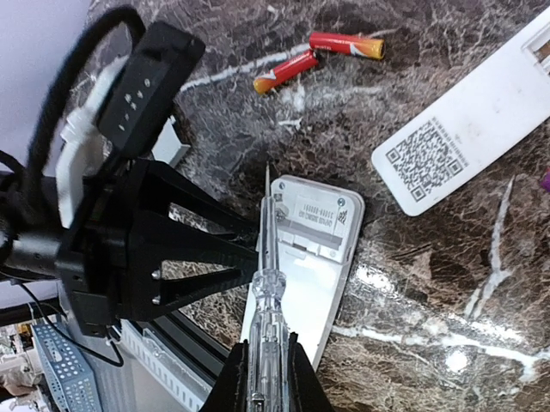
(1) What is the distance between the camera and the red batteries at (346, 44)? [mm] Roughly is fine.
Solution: 136mm
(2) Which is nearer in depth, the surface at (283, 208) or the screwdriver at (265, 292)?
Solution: The screwdriver at (265, 292)
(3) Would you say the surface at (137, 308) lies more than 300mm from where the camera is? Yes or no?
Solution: No
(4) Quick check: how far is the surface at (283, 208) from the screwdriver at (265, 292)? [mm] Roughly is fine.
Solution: 73mm
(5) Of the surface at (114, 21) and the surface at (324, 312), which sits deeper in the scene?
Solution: The surface at (324, 312)
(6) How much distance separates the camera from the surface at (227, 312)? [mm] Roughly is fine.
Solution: 215mm
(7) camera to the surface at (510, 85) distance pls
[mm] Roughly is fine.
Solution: 84mm
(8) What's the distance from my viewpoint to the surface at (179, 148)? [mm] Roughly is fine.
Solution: 219mm
